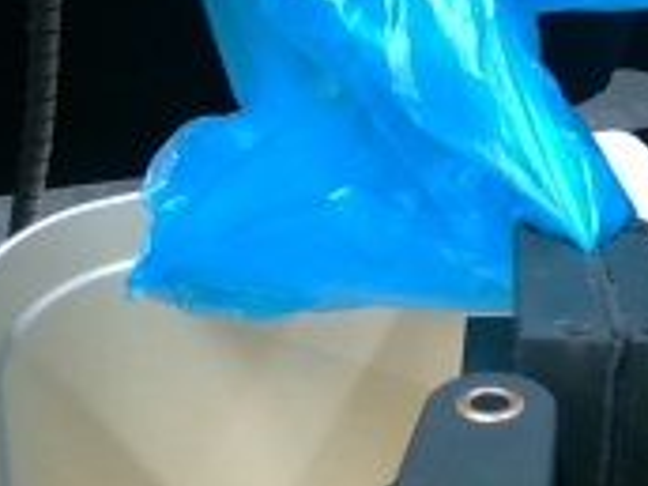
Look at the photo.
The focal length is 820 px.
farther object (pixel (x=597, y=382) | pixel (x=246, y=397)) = pixel (x=246, y=397)
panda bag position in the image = no panda bag visible
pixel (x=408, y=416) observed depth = 34cm
